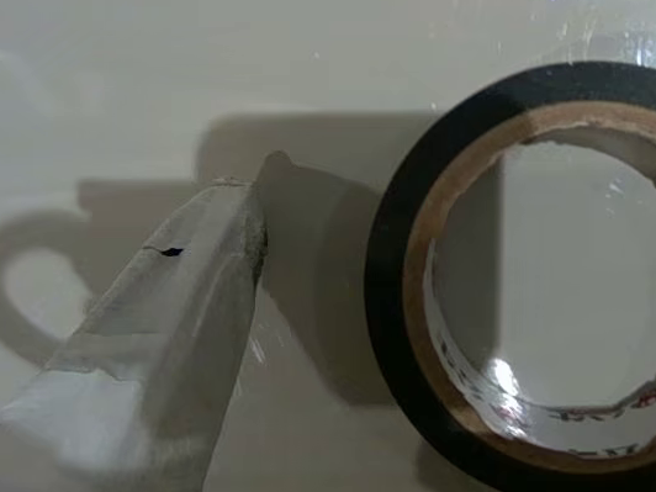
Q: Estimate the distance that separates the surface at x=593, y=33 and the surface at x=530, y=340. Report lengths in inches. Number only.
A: 1.8
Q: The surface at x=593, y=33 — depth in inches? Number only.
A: 4.3
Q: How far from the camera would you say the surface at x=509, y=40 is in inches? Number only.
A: 4.5
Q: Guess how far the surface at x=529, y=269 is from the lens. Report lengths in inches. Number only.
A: 4.5
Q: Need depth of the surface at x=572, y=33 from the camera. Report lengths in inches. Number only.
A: 4.4
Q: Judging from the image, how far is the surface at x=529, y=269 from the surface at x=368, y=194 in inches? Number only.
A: 1.0
